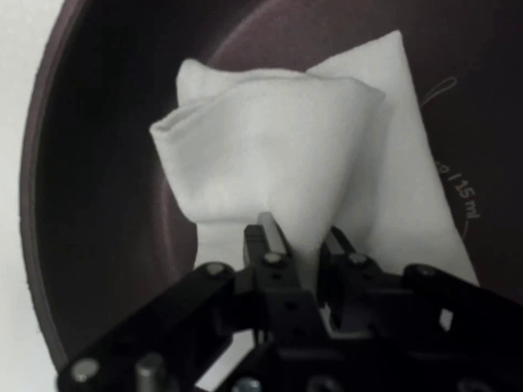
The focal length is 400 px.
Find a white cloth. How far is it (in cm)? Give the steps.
Position in the image: (296, 145)
Opposite edges: (174, 193), (431, 158)
Span in the image = √((431 − 174)² + (193 − 158)²) = 259 px
Actual span ≈ 10.6 cm
Distance = focal length × actual span / span in the image = 400 × 10.6 / 259 = 16.4 cm
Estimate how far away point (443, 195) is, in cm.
16.3
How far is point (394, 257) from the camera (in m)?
0.164
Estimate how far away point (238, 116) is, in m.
0.158
